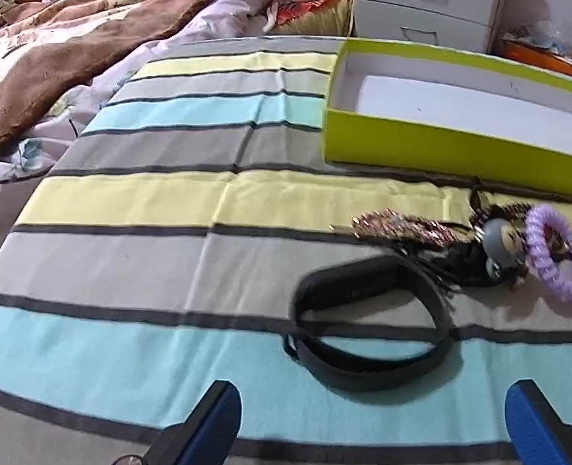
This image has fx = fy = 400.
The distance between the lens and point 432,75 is 31.5 centimetres.
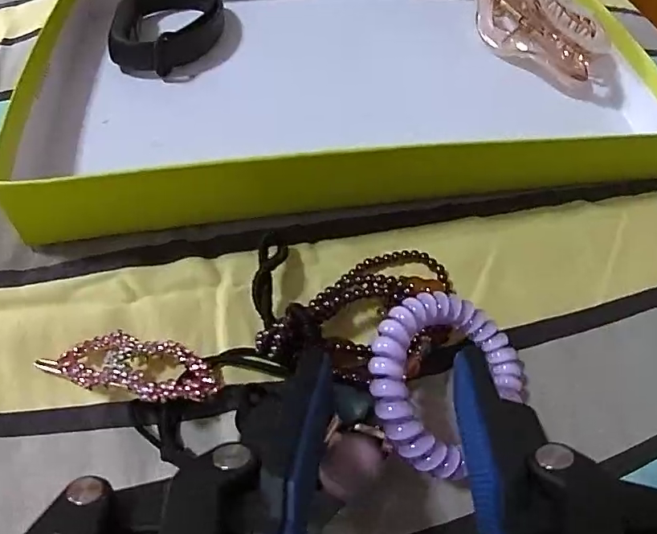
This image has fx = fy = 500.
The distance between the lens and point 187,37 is 18.9 centimetres.
